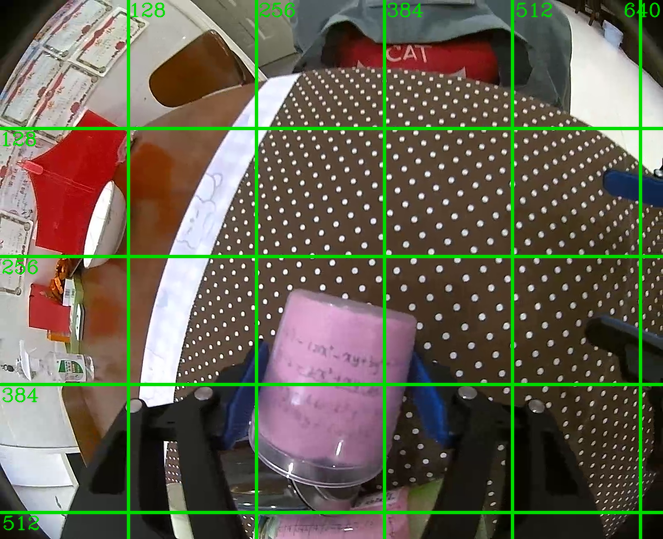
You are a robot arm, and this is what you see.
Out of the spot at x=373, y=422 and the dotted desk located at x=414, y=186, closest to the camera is the spot at x=373, y=422.
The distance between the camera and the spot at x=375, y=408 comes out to 82mm.
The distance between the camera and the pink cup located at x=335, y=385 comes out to 79mm.
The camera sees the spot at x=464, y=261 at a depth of 135mm.
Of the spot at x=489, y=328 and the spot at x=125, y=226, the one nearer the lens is the spot at x=489, y=328.
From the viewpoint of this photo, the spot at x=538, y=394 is 102mm away.
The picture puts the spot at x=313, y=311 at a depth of 88mm.
